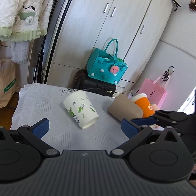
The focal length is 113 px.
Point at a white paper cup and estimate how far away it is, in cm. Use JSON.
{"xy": [80, 109], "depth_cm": 25.7}
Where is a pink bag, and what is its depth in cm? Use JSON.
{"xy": [152, 92], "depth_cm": 94.8}
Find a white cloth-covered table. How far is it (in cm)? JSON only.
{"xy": [46, 105], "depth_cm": 28.8}
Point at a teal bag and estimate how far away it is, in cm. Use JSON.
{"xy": [105, 68], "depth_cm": 81.9}
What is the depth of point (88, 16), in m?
0.71
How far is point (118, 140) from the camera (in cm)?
28.4
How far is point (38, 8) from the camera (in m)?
0.41
